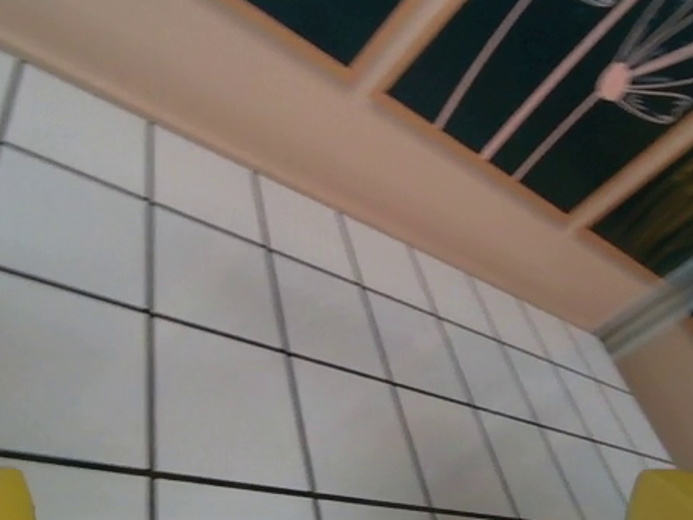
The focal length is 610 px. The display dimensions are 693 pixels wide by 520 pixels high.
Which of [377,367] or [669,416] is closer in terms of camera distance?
[377,367]

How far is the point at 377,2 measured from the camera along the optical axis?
1.626ft

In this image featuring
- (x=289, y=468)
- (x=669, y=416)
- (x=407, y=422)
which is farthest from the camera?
(x=669, y=416)

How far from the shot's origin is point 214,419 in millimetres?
329

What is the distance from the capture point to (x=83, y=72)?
480 mm

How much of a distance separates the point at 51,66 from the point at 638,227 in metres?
0.69

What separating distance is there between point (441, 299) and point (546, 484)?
19.9cm

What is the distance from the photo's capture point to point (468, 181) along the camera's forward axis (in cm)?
65.7

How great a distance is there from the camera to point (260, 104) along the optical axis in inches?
21.12

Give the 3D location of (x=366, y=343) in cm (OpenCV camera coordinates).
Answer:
(1.6, 6.6, 47.8)

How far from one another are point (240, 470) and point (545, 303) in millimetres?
614

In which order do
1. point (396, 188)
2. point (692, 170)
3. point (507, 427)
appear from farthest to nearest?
point (692, 170)
point (396, 188)
point (507, 427)

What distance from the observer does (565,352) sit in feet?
2.48

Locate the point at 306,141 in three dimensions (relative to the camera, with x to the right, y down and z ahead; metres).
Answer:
(-0.038, -0.112, 0.575)

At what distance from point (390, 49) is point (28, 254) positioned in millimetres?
346

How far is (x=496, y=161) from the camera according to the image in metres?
0.65

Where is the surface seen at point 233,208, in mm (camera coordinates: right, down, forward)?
(-90, -41, 479)

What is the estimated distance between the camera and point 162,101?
513mm

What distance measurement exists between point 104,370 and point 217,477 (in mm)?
80

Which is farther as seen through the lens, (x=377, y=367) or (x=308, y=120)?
(x=308, y=120)

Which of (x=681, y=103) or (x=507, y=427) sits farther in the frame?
(x=681, y=103)

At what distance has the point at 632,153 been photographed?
682 mm

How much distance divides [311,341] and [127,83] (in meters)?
0.27
